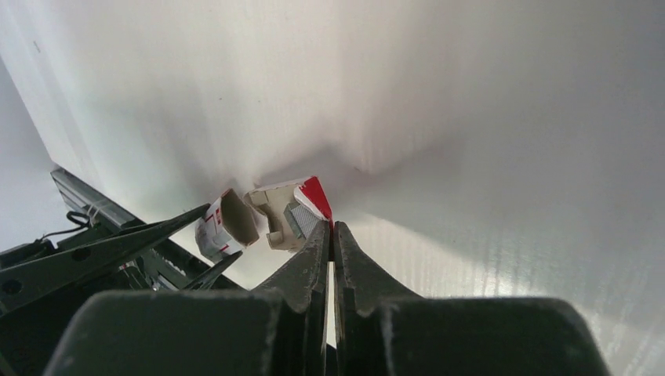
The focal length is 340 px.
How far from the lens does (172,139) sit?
0.258m

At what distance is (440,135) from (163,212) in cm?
31.1

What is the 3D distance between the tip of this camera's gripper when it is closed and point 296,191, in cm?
2.4

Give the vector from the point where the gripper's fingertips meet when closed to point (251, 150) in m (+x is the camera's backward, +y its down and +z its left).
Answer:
(-0.045, -0.039, 0.047)

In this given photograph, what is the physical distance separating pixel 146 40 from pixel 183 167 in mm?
93

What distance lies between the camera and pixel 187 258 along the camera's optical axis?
0.372m

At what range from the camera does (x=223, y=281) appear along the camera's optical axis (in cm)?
30.1

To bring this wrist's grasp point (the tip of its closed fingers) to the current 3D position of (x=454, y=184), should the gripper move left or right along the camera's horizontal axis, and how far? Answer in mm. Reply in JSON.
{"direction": "right", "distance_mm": 45}

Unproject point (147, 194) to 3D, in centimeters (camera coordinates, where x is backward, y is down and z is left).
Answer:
(-35.1, 0.7, 19.7)

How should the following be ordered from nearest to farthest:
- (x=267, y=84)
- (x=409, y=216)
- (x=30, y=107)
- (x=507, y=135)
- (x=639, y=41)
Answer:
(x=639, y=41) → (x=507, y=135) → (x=409, y=216) → (x=267, y=84) → (x=30, y=107)

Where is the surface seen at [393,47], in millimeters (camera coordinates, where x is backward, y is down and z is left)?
(-115, -48, -20)

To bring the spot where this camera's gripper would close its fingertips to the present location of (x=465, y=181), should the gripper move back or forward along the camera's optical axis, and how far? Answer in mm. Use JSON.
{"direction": "back", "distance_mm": 31}

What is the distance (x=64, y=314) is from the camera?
0.624 ft

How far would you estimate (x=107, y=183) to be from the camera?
441 millimetres

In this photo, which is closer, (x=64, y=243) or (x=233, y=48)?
(x=233, y=48)

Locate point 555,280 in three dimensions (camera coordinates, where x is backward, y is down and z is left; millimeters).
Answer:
(-111, 31, -73)

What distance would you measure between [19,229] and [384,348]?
0.912 metres

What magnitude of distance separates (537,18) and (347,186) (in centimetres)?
9.5

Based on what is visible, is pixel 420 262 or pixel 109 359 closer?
pixel 109 359

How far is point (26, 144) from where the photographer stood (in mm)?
649

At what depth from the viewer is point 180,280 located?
1.272 feet

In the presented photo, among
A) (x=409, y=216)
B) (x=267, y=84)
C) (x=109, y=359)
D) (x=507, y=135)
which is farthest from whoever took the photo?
(x=267, y=84)

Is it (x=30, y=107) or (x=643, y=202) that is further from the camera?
(x=30, y=107)

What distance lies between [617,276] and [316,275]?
3.53 inches

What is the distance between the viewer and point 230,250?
0.225 meters

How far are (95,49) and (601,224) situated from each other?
365 mm

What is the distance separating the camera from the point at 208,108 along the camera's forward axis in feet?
0.678
